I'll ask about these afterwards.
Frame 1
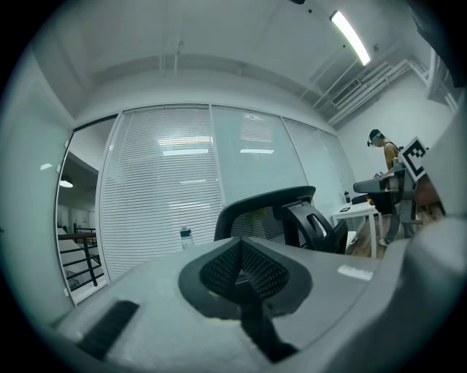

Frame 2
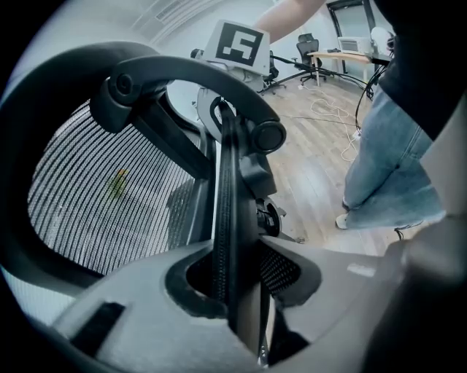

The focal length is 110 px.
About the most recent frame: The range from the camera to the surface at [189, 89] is 1.84 metres.
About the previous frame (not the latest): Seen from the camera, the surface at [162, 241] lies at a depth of 0.67 metres.
